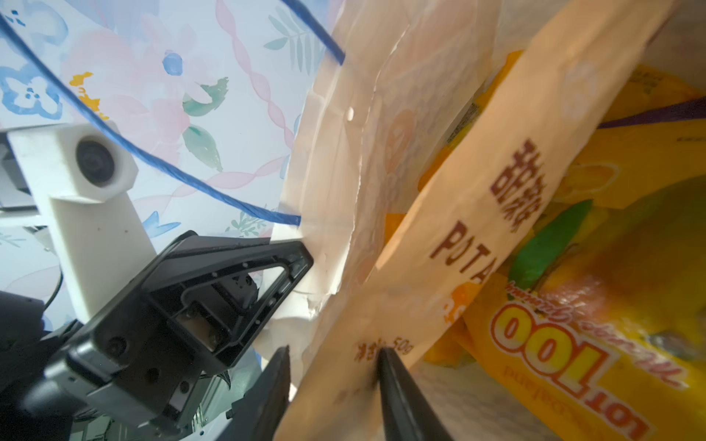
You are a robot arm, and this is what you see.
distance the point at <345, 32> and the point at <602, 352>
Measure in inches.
7 inches.
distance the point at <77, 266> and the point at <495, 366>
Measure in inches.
9 inches.
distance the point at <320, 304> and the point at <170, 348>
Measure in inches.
3 inches.
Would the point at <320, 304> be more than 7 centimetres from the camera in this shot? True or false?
True.
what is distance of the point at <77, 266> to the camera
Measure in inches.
4 inches.
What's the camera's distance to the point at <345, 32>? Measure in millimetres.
111 millimetres.
